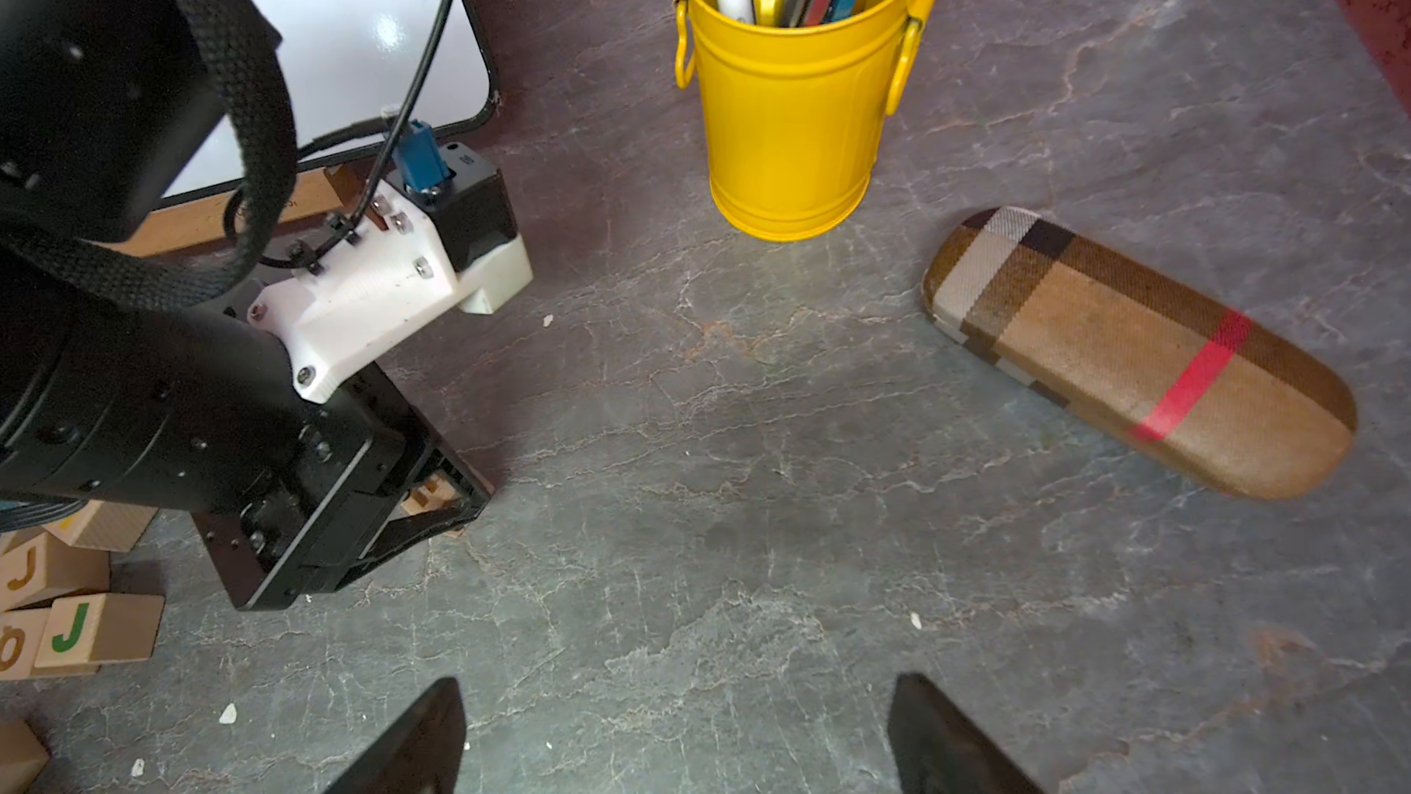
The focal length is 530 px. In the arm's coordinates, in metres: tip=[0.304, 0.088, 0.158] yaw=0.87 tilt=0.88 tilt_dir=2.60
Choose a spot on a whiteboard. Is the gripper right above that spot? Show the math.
Whiteboard: pixel (347, 2)
Going straight down, the gripper lands at: (737, 680)
Offset right in the picture ≈ -0.171 m
Offset up in the picture ≈ 0.280 m
Picture right, in the arm's axes = (cos(yaw), sin(yaw)) = (cos(0.87), sin(0.87)) = (0.645, 0.764)
Picture up, in the arm's axes = (-sin(yaw), cos(yaw)) = (-0.764, 0.645)
Move = offset right × picture right + offset up × picture up = -0.171 × (0.645, 0.764) + 0.280 × (-0.764, 0.645) = (-0.324, 0.050) m
Target = tip + move = (0.304, 0.088) + (-0.324, 0.050) = (-0.020, 0.138) m
Length of the move = √((-0.324)² + 0.050²) = 0.328 m
Lined up (within 0.02 m)? 0.328 ≥ 0.02, so no
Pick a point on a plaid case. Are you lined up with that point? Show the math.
Plaid case: pixel (1107, 337)
Going straight down, the gripper lands at: (737, 680)
Offset right in the picture ≈ 0.158 m
Offset up in the picture ≈ 0.123 m
Picture right, in the arm's axes = (cos(yaw), sin(yaw)) = (cos(0.87), sin(0.87)) = (0.645, 0.764)
Picture up, in the arm's axes = (-sin(yaw), cos(yaw)) = (-0.764, 0.645)
Move = offset right × picture right + offset up × picture up = 0.158 × (0.645, 0.764) + 0.123 × (-0.764, 0.645) = (0.008, 0.200) m
Target = tip + move = (0.304, 0.088) + (0.008, 0.200) = (0.312, 0.288) m
Length of the move = √(0.008² + 0.200²) = 0.200 m
Lined up (within 0.02 m)? 0.200 ≥ 0.02, so no
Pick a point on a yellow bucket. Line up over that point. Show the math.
Yellow bucket: pixel (803, 91)
Going straight down, the gripper lands at: (737, 680)
Offset right in the picture ≈ 0.041 m
Offset up in the picture ≈ 0.206 m
Picture right, in the arm's axes = (cos(yaw), sin(yaw)) = (cos(0.87), sin(0.87)) = (0.645, 0.764)
Picture up, in the arm's axes = (-sin(yaw), cos(yaw)) = (-0.764, 0.645)
Move = offset right × picture right + offset up × picture up = 0.041 × (0.645, 0.764) + 0.206 × (-0.764, 0.645) = (-0.131, 0.164) m
Target = tip + move = (0.304, 0.088) + (-0.131, 0.164) = (0.173, 0.252) m
Length of the move = √((-0.131)² + 0.164²) = 0.210 m
Lined up before the move (within 0.02 m)? 0.210 ≥ 0.02, so no
